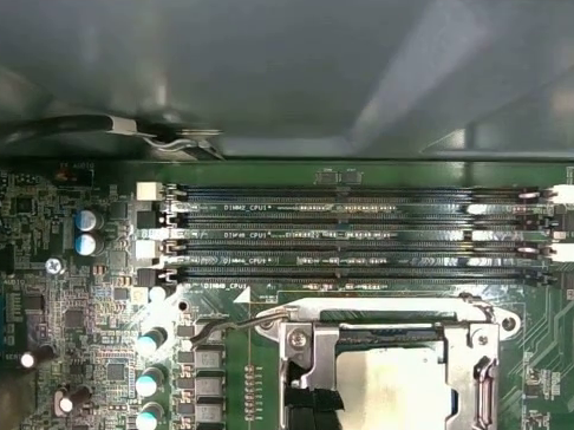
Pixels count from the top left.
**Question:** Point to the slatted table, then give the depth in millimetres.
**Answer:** I don't see any slatted table in this image.

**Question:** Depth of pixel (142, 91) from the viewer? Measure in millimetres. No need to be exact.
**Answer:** 110 mm

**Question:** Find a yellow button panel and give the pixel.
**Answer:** I can't spot any yellow button panel.

